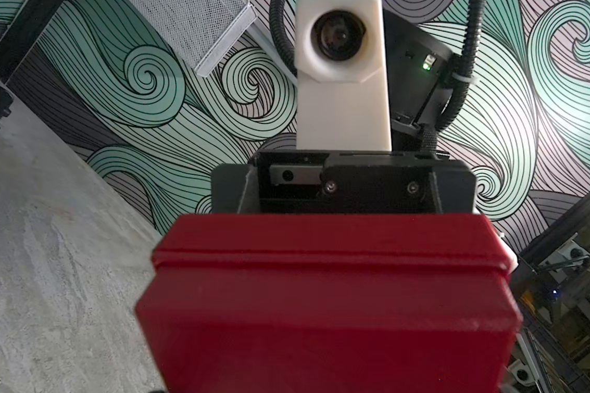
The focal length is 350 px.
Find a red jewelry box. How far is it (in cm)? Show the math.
Pixel: (326, 342)
Edge pixels: (154, 360), (507, 360)
Apparent span = 507 - 154 = 353 px
True span ≈ 8.6 cm
Depth = focal length * true span / apparent span = 350 * 8.6 / 353 = 8.5 cm
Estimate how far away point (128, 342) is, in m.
0.482
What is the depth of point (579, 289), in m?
0.673
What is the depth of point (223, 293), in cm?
8.5
